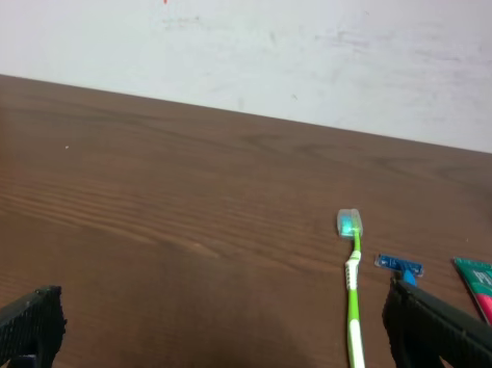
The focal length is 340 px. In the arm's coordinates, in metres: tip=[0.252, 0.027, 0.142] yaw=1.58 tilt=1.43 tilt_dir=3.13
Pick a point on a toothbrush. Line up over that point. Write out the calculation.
Toothbrush: at (351, 227)
Spot straight below the gripper: below the picture
Error right in the picture ≈ 0.160 m
Error up in the picture ≈ 0.209 m
Picture right, in the arm's axes = (cos(yaw), sin(yaw)) = (cos(1.58), sin(1.58)) = (-0.009, 1.000)
Picture up, in the arm's axes = (-sin(yaw), cos(yaw)) = (-1.000, -0.009)
Move = error right × picture right + error up × picture up = 0.160 × (-0.009, 1.000) + 0.209 × (-1.000, -0.009) = (-0.210, 0.158) m
Target = tip + move = (0.252, 0.027) + (-0.210, 0.158) = (0.042, 0.185) m
Distance to move = √((-0.210)² + 0.158²) = 0.263 m
Lined up already (within 0.02 m)? 0.263 ≥ 0.02, so no
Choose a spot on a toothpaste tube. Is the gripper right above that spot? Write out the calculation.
Toothpaste tube: at (477, 273)
Spot straight below the gripper: below the picture
Error right in the picture ≈ 0.265 m
Error up in the picture ≈ 0.153 m
Picture right, in the arm's axes = (cos(yaw), sin(yaw)) = (cos(1.58), sin(1.58)) = (-0.009, 1.000)
Picture up, in the arm's axes = (-sin(yaw), cos(yaw)) = (-1.000, -0.009)
Move = error right × picture right + error up × picture up = 0.265 × (-0.009, 1.000) + 0.153 × (-1.000, -0.009) = (-0.155, 0.264) m
Target = tip + move = (0.252, 0.027) + (-0.155, 0.264) = (0.097, 0.291) m
Distance to move = √((-0.155)² + 0.264²) = 0.306 m
Lined up (within 0.02 m)? 0.306 ≥ 0.02, so no
